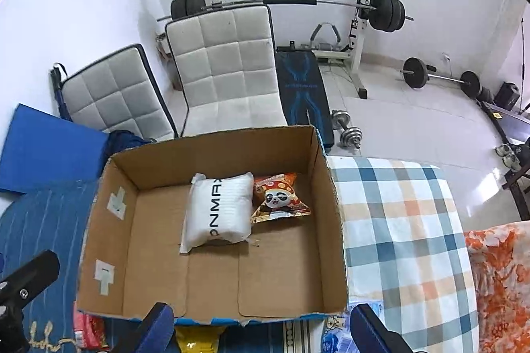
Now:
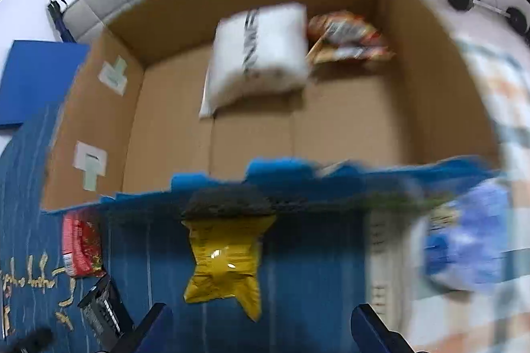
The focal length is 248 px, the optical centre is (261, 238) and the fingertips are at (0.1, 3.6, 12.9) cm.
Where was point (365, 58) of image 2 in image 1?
[291, 216]
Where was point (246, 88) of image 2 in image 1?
[211, 239]
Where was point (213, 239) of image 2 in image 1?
[191, 337]
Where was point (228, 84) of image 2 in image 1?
[199, 236]
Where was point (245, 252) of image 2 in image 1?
[210, 346]
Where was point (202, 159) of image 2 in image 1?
[182, 286]
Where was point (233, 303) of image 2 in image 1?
out of view
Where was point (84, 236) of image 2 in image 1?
[93, 320]
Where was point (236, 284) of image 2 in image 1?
out of view
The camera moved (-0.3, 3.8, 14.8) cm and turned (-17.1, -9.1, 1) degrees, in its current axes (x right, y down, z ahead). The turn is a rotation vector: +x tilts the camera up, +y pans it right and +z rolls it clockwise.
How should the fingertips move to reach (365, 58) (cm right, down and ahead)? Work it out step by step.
Same point in image 1: (291, 216)
Lens distortion: too large to triangulate
Depth: about 17.4 cm
Right of the camera: about 9.9 cm
Down from the camera: about -17.1 cm
From the fingertips = (right, down, depth) - fingertips = (9.9, -17.1, 17.4) - (0.1, 3.6, 12.9) = (9.8, -20.7, 4.5) cm
If I closed now, would that point be between the fingertips? no
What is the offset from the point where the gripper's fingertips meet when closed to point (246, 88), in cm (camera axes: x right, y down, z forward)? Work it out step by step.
Same point in image 1: (211, 239)
Lens distortion: too large to triangulate
Depth: about 19.9 cm
Right of the camera: about -1.3 cm
Down from the camera: about -13.9 cm
From the fingertips = (right, down, depth) - fingertips = (-1.3, -13.9, 19.9) - (0.1, 3.6, 12.9) = (-1.4, -17.5, 7.0) cm
If I closed now, would that point be between the fingertips? no
